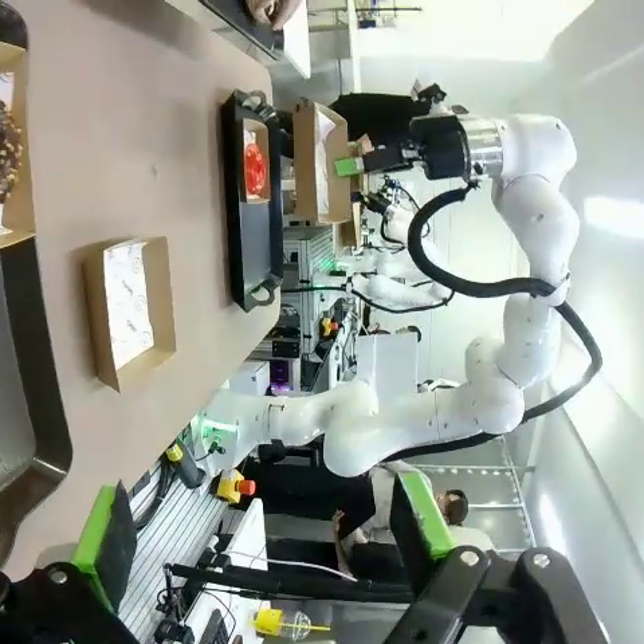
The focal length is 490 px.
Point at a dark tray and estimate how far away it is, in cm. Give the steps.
Position in the image: (254, 224)
Edge pixels: (248, 92), (259, 305)
Size in the image = sqrt((259 - 248)^2 + (305 - 92)^2) = 213 px
Real size: about 40.9 cm
Depth = focal length * real size / size in the image = 490 * 40.9 / 213 = 94.1 cm
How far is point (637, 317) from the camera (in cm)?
231.7
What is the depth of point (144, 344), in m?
0.555
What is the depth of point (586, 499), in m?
2.698
